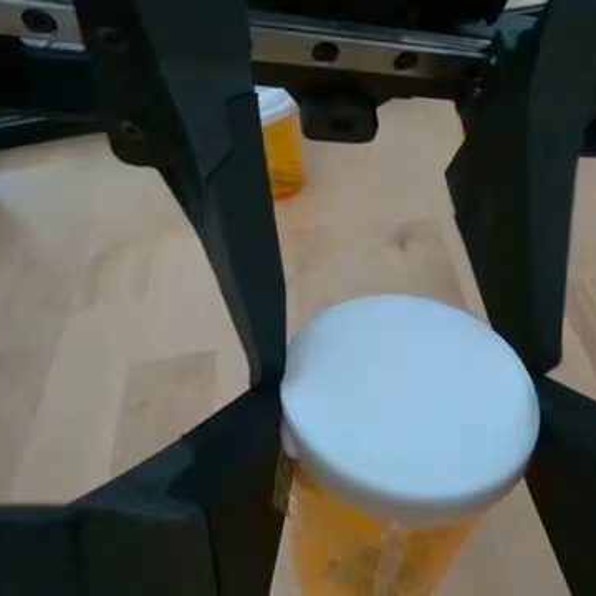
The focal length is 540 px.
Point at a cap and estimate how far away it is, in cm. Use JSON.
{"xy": [411, 399], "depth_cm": 9.2}
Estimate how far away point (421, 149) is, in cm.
40.5
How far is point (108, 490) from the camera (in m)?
0.062
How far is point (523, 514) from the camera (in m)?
0.214
